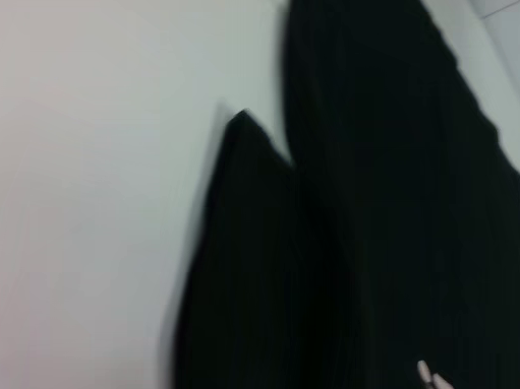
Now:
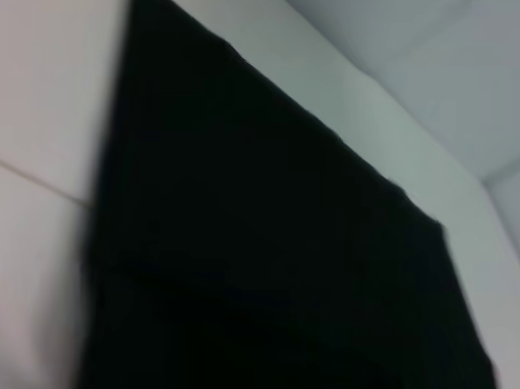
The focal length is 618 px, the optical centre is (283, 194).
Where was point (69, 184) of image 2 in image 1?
out of view
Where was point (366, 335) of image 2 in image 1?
[461, 237]
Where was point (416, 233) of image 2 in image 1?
[505, 176]
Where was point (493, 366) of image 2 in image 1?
out of view
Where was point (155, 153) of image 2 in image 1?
[333, 5]
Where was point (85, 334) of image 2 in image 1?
[283, 122]
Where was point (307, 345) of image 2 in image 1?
[422, 219]
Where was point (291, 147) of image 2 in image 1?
[424, 54]
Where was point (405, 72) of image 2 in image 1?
[518, 31]
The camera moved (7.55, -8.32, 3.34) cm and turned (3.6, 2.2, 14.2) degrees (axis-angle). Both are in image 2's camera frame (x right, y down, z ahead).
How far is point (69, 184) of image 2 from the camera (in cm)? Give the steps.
Match in image 1: out of view, so can't triangulate
Estimated depth ~ 35.0 cm
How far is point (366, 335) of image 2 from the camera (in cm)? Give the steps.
Match in image 1: (461, 237)
Lens distortion: small
Corrected for the turn = (461, 237) rotated by (-3.6, -2.2, -14.2) degrees = (446, 233)
Shift in y = 233 - 335 = -102 px
Pixels from centre = 233 - 194 = 39 px
Depth = (focal length * move down - pixels from centre * move ahead) / shift = (618 * (-8.32) - 39 * 3.34) / (-102) = (-5141.76 - 130.26) / (-102) = -5272.02 / (-102) = 51.7 cm
